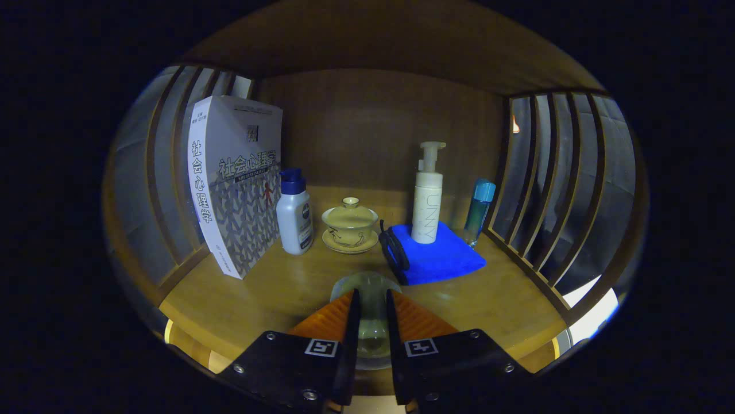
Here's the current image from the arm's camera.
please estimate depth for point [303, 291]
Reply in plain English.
It's roughly 19.2 cm from the lens.
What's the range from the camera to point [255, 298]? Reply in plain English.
Looks like 16.5 cm.
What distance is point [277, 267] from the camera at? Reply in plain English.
Roughly 22.5 cm.
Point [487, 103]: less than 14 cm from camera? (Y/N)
N.
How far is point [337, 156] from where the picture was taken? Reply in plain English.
Point [337, 156] sits about 32.4 cm away.
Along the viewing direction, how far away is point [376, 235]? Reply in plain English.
Maybe 29.9 cm.
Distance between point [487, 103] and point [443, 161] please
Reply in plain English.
Best guess: 19.3 cm.
